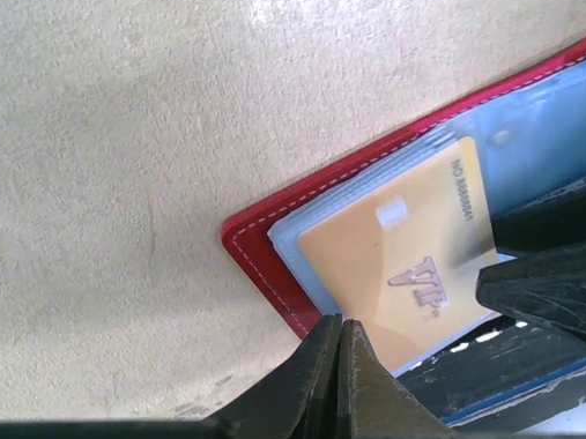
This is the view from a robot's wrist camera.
Prompt: Does the end effector need a leftward or rightward shift to align with the tan credit card? Answer in a sentence.
Response: From the hand's current position, the tan credit card is to the right.

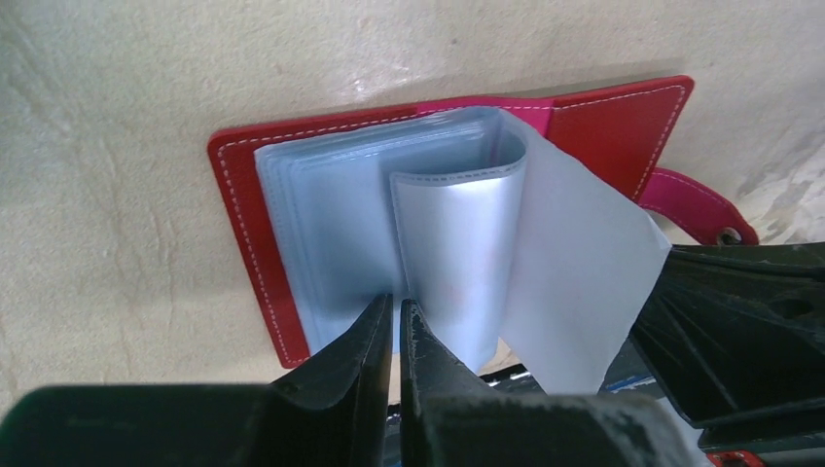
Prompt: Does the end effector need a leftward or rightward shift to align with the red card holder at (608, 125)? Answer in a sentence.
Response: From the hand's current position, the red card holder is to the right.

